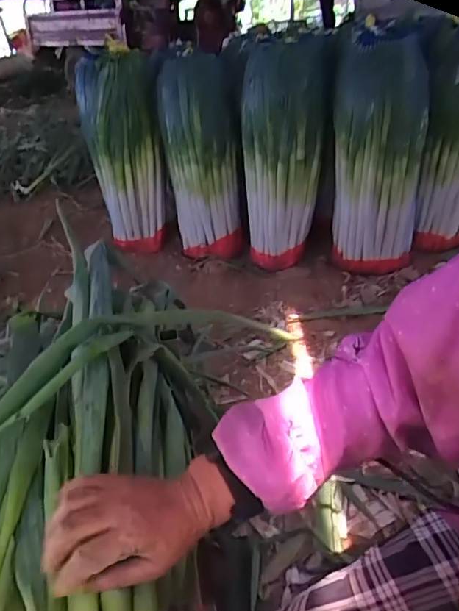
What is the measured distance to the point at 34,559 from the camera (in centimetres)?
39.8

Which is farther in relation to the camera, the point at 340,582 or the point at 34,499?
the point at 34,499

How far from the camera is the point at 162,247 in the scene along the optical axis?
1963 mm

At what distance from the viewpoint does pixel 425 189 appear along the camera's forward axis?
1578mm

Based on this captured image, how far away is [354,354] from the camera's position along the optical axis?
0.420 meters

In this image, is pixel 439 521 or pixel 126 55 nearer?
pixel 439 521

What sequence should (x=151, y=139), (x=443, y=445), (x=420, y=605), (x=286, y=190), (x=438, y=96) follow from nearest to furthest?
1. (x=420, y=605)
2. (x=443, y=445)
3. (x=438, y=96)
4. (x=286, y=190)
5. (x=151, y=139)

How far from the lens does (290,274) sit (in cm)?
168.4

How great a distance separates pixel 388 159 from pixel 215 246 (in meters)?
0.696

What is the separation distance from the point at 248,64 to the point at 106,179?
2.176 ft

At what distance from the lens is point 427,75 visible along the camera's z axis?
1.420 meters

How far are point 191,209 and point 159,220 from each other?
0.316m

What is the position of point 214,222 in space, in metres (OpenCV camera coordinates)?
(-0.058, -0.318, 1.850)

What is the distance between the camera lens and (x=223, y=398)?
4.030 feet

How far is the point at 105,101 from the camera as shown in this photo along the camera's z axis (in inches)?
65.94

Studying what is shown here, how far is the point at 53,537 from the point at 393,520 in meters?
0.713

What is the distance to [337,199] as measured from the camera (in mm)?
1606

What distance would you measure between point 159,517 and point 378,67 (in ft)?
4.503

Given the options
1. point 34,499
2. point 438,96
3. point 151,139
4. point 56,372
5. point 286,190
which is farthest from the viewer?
point 151,139

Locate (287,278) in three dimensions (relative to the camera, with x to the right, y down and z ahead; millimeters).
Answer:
(201, -93, 1661)

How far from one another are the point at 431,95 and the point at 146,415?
134.6 cm

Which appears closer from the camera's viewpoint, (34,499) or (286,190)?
(34,499)

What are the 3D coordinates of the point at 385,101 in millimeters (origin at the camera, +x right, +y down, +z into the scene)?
(453, -593, 1405)
